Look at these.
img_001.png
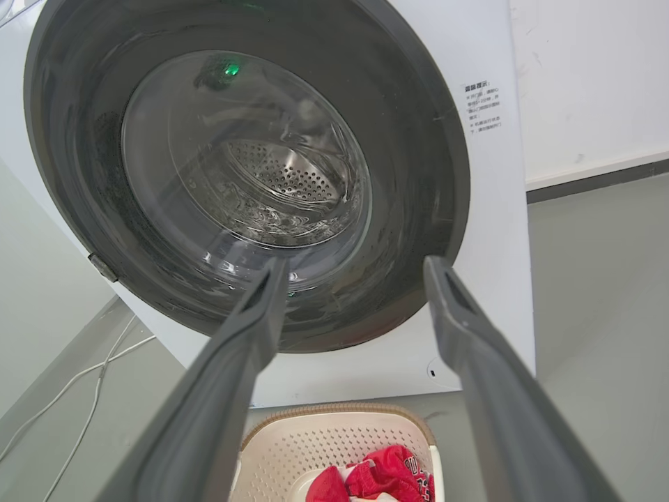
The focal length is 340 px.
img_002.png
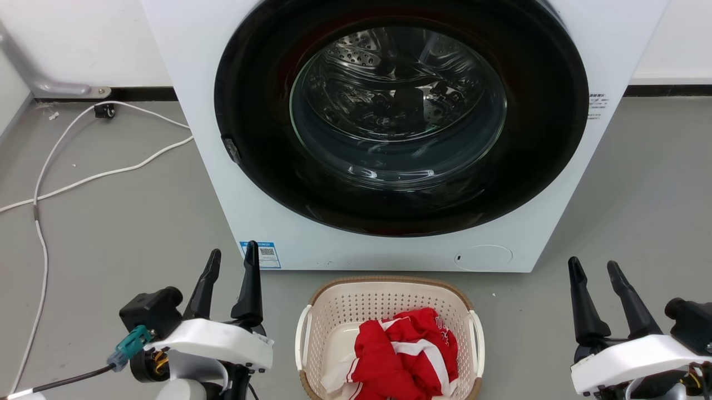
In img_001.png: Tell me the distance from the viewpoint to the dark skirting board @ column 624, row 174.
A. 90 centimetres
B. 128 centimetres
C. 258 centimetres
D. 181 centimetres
A
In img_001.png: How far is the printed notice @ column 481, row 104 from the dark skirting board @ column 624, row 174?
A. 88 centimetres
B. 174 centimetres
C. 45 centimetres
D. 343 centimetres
A
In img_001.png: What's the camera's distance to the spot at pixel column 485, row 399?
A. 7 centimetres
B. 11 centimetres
A
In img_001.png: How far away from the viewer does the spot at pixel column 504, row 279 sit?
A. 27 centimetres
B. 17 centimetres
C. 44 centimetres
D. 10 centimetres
C
